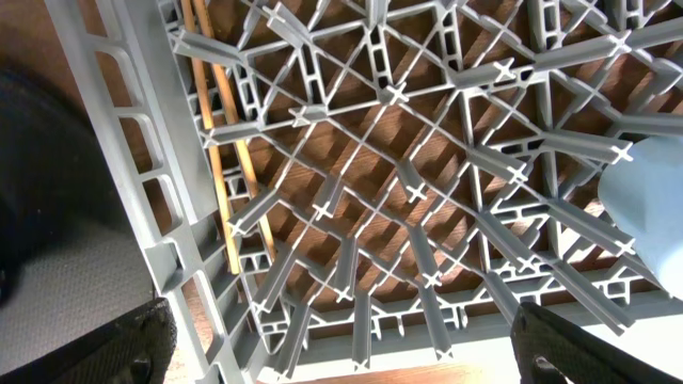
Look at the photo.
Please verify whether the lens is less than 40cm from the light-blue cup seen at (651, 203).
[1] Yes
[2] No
1
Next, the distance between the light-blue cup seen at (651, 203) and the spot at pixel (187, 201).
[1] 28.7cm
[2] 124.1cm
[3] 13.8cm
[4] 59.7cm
1
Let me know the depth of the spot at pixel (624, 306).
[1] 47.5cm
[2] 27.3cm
2
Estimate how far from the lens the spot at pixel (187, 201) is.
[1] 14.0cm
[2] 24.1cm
2
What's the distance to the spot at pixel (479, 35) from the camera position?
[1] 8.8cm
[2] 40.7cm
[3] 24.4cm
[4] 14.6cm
3
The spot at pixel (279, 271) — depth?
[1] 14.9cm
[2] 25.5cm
2
